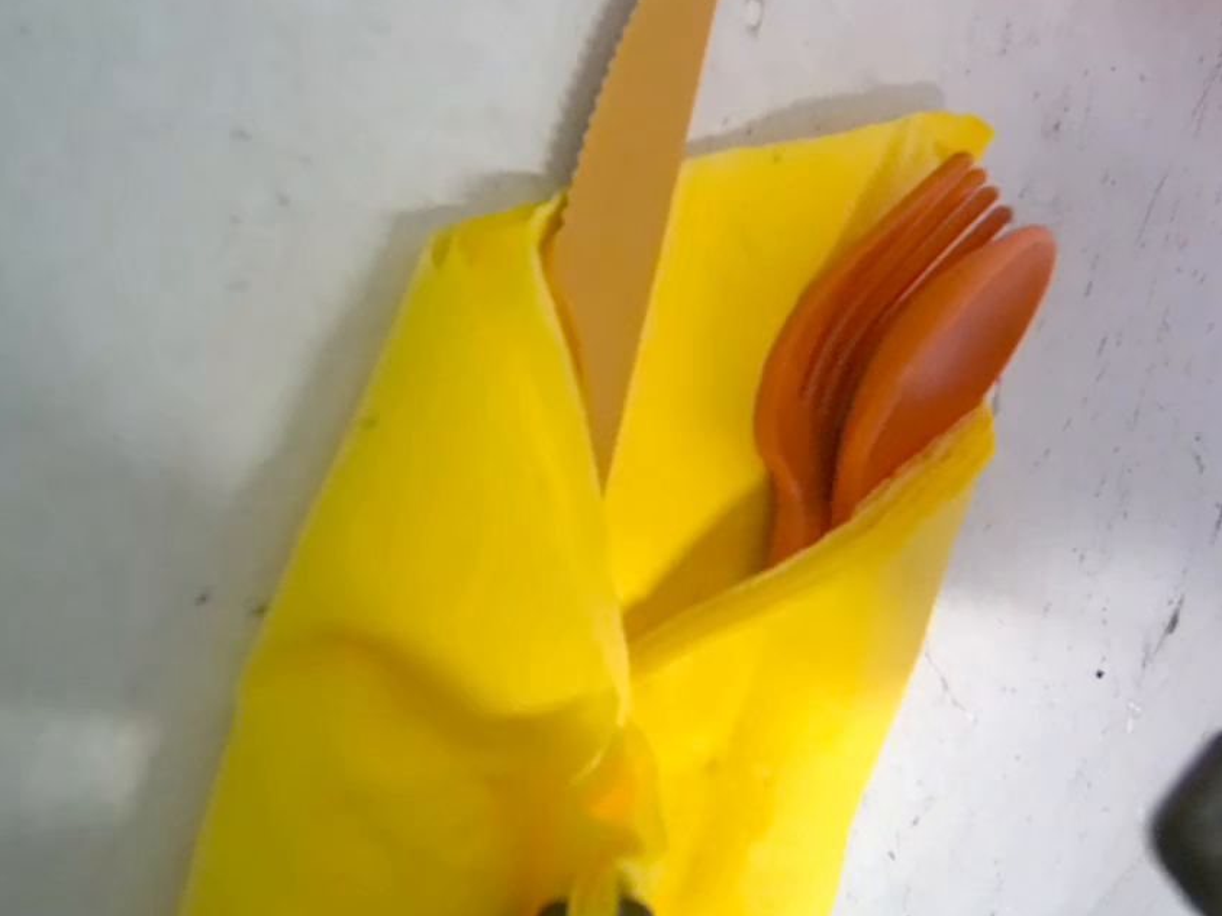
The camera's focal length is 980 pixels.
object length the orange spoon: 4.5 centimetres.
the fork distance from viewpoint: 13.1 centimetres.
the paler orange knife/the napkin closer to camera: The napkin.
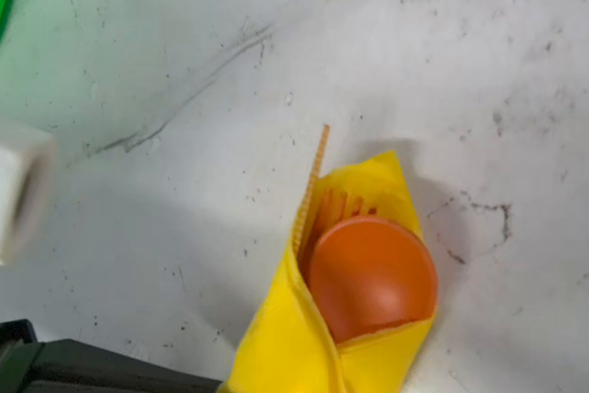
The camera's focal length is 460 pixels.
the fork tines distance from viewpoint: 14.6 centimetres.
